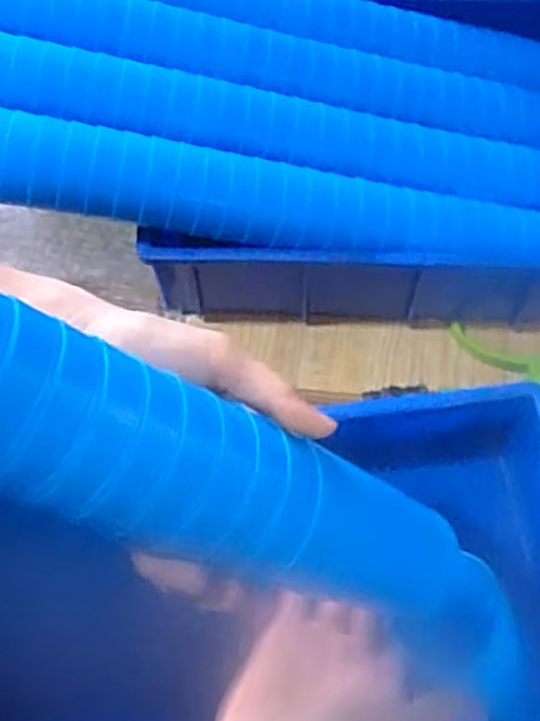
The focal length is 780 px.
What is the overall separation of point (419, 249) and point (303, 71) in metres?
0.16

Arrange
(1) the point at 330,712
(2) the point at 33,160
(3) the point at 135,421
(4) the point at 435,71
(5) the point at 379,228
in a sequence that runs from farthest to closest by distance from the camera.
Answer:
(4) the point at 435,71, (5) the point at 379,228, (2) the point at 33,160, (1) the point at 330,712, (3) the point at 135,421

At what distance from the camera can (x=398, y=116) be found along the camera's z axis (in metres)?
0.57

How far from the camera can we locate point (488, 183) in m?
0.57

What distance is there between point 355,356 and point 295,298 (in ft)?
0.22

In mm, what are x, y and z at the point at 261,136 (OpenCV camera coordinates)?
(-6, -160, 538)

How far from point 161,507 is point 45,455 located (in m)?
0.05

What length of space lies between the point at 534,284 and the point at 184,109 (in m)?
0.28

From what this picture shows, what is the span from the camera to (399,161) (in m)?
0.57

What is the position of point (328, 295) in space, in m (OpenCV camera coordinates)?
(0.045, -0.052, 0.603)

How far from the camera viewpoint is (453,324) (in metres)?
0.61

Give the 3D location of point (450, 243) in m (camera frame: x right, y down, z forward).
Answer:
(0.128, -0.083, 0.541)

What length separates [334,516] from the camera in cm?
34.6

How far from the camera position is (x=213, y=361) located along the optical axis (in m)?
0.34

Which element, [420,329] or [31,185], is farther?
[420,329]

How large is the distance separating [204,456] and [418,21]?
45.5 centimetres

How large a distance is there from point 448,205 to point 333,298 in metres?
0.12

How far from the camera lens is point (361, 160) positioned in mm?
560

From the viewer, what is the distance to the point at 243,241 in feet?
1.73

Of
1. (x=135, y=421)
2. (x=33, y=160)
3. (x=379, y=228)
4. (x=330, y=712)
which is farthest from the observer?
(x=379, y=228)

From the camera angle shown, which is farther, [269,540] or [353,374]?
[353,374]

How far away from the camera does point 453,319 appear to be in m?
0.61
